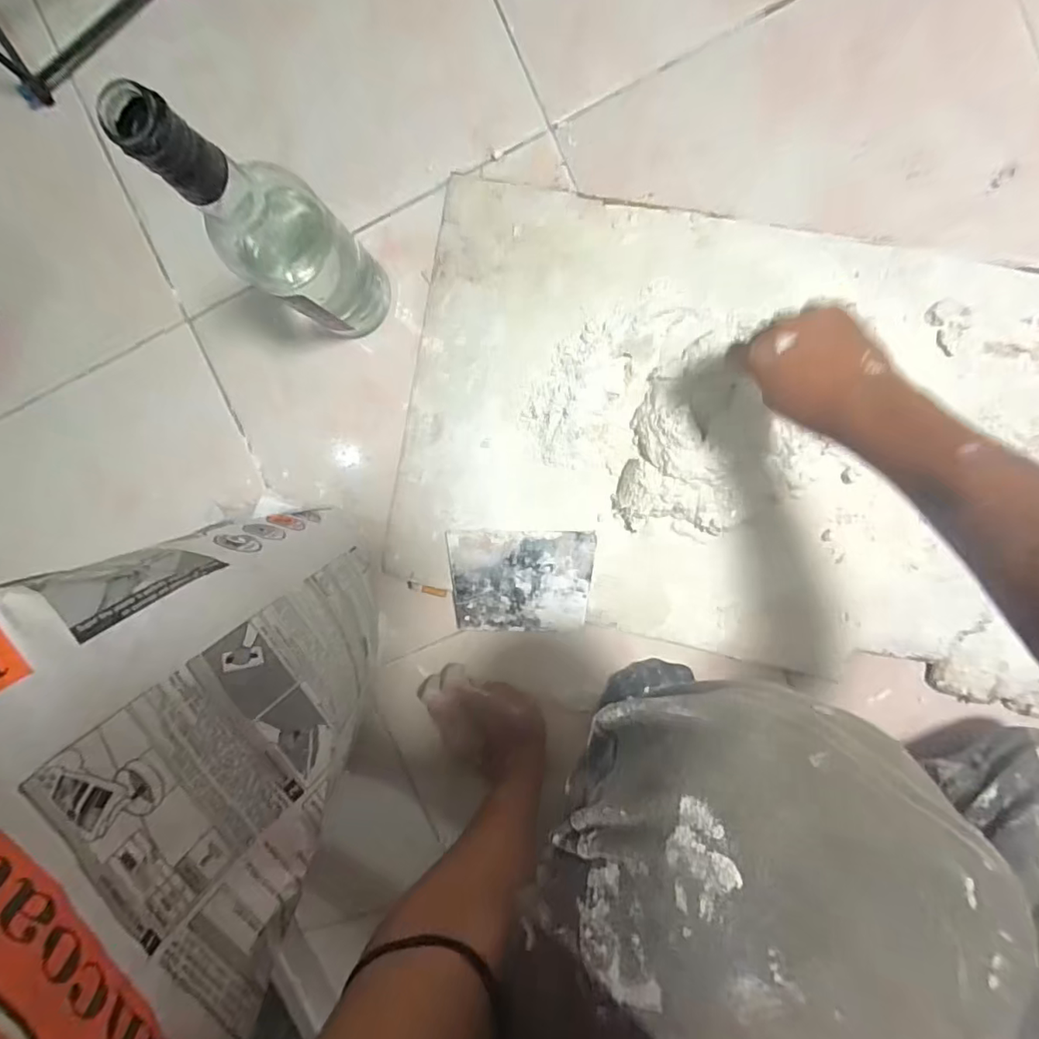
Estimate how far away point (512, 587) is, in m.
0.535
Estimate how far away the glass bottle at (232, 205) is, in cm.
39.1
